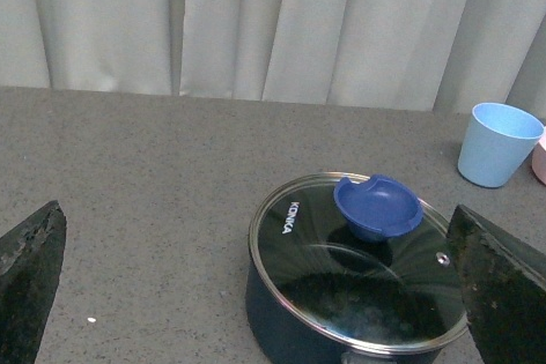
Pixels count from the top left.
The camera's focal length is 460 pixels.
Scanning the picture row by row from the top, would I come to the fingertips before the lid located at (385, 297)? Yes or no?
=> yes
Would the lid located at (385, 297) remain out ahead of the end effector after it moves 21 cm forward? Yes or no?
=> no
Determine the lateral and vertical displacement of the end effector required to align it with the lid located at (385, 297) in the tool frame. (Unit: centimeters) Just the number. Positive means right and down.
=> [11.0, 18.7]
